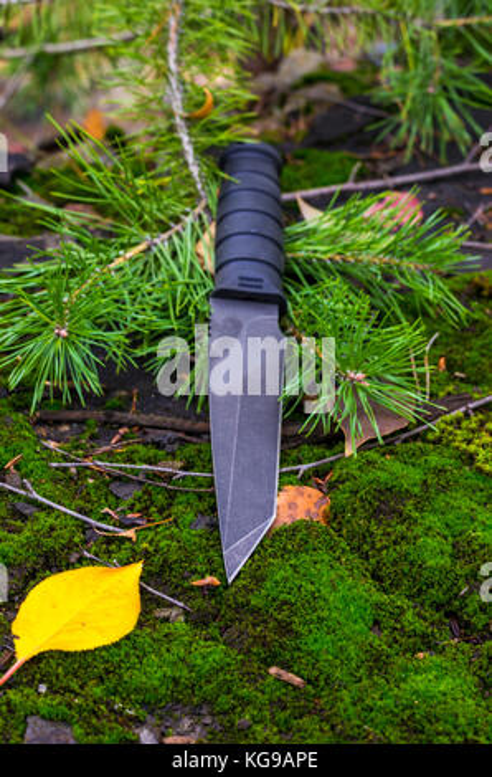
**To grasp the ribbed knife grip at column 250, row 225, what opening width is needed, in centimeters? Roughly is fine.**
3 cm

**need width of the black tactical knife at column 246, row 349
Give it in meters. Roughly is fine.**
0.03 m

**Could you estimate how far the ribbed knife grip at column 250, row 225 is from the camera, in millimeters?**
566 mm

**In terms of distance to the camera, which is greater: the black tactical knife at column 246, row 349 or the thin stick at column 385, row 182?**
The thin stick

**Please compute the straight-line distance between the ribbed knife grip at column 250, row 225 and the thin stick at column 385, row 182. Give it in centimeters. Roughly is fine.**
21 cm

